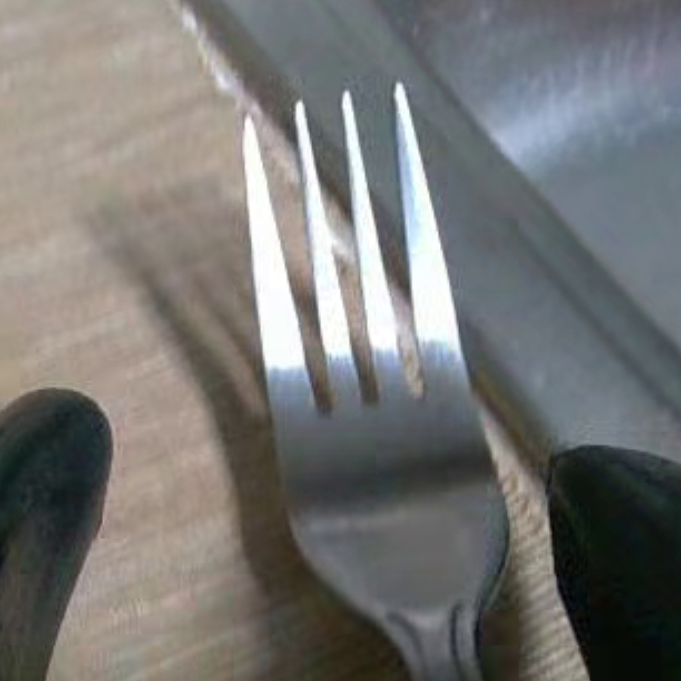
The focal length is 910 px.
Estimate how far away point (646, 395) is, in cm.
13.6
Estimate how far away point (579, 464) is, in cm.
9.4
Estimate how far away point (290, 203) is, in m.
0.156
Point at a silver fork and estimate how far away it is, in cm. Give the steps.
Pixel: (390, 475)
Edge pixels: (298, 545), (502, 496)
Apparent size = sqrt((502 - 298)^2 + (545 - 496)^2) = 210 px
Real size: about 2.7 cm
Distance = focal length * real size / apparent size = 910 * 2.7 / 210 = 11.7 cm
